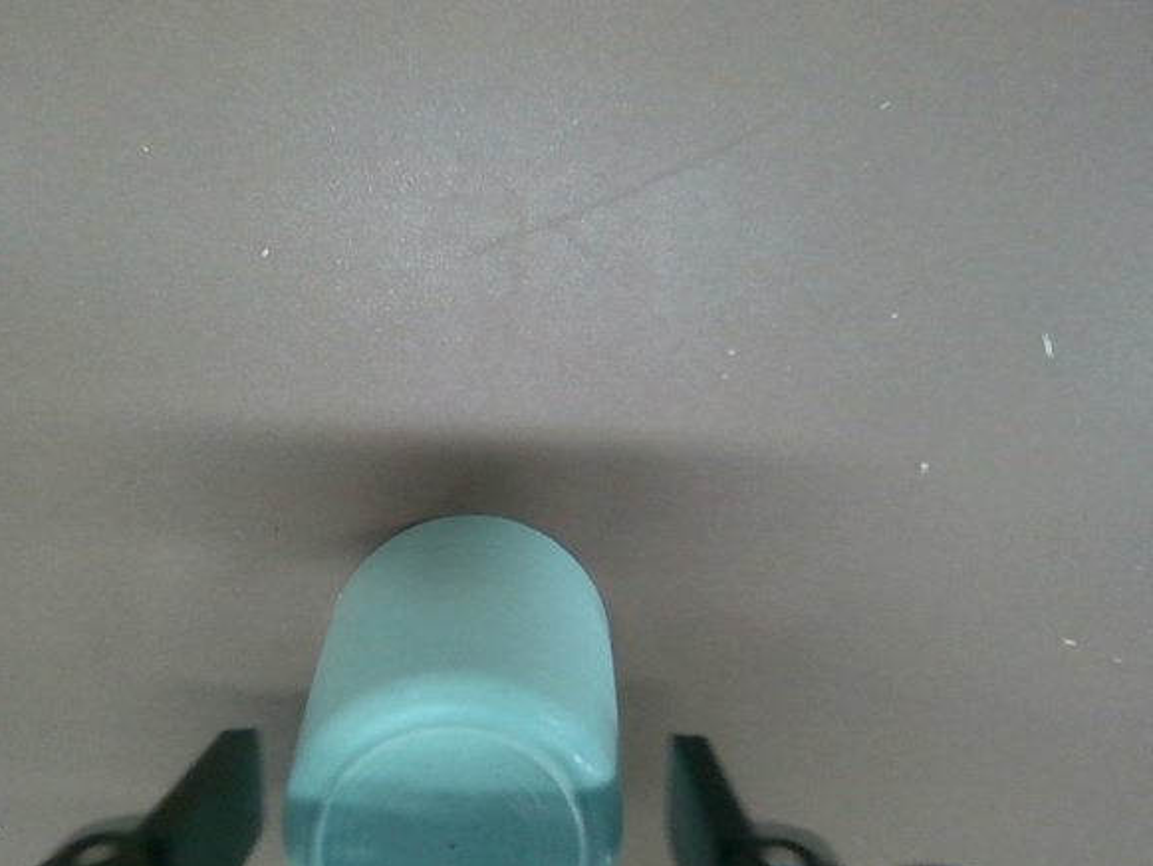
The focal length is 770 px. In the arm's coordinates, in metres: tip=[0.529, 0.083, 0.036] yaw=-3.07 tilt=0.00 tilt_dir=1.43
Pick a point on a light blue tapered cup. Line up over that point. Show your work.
Light blue tapered cup: pixel (453, 805)
Going straight down, the gripper lands at: (472, 759)
Gap right in the picture ~ 0.000 m
Gap up in the picture ~ 0.014 m (as if seen from straight overhead; perspective puts the point's pixel below the landing spot)
Picture right, in the arm's axes = (cos(yaw), sin(yaw)) = (cos(-3.07), sin(-3.07)) = (-0.997, -0.072)
Picture up, in the arm's axes = (-sin(yaw), cos(yaw)) = (0.072, -0.997)
Move = gap right * picture right + gap up * picture up = 0.000 * (-0.997, -0.072) + 0.014 * (0.072, -0.997) = (0.001, -0.014) m
Goal = tip + move = (0.529, 0.083) + (0.001, -0.014) = (0.530, 0.069) m
Distance to move = sqrt(0.001**2 + (-0.014)**2) = 0.014 m
Lined up already (within 0.02 m)? 0.014 < 0.02, so yes
